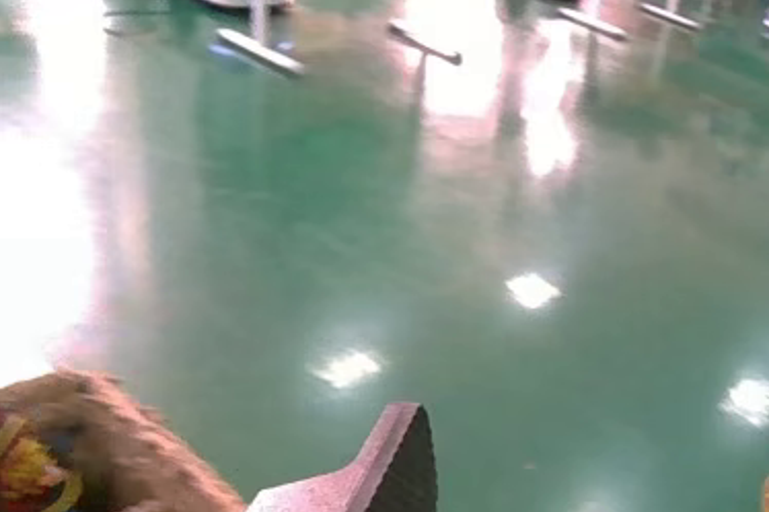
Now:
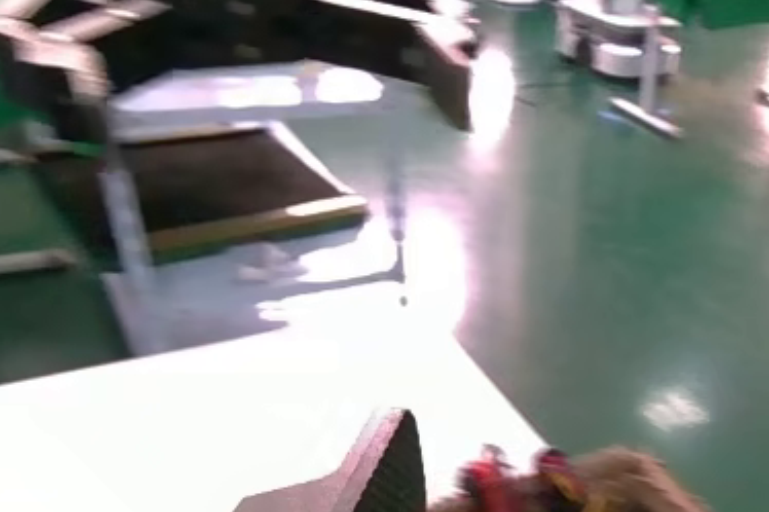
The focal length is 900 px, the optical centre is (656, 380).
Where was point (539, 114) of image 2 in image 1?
[132, 46]
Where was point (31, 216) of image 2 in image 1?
out of view
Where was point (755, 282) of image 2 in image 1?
[392, 223]
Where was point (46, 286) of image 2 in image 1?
out of view
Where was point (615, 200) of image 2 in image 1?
[232, 142]
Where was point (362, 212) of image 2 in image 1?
out of view
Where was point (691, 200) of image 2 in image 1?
[321, 140]
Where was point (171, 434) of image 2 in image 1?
out of view
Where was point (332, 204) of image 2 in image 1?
out of view
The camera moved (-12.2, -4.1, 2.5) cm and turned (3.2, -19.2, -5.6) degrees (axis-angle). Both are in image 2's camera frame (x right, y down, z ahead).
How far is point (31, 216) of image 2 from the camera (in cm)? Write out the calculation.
In image 1: out of view, so can't triangulate
Depth by eye: about 239.8 cm
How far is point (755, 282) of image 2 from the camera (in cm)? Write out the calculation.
In image 1: (392, 223)
Lens distortion: small
With the camera's turn undone = (392, 223) rotated by (-3.2, 19.2, 5.6) degrees = (715, 270)
Shift in x = 715 - 755 = -40 px
Pixels from centre = 715 - 656 = 59 px
Depth = (focal length * move right - pixels from centre * move ahead) / shift = (900 * (-12.2) - 59 * 2.5) / (-40) = (-10980 - 147.5) / (-40) = -11127.5 / (-40) = 278.2 cm
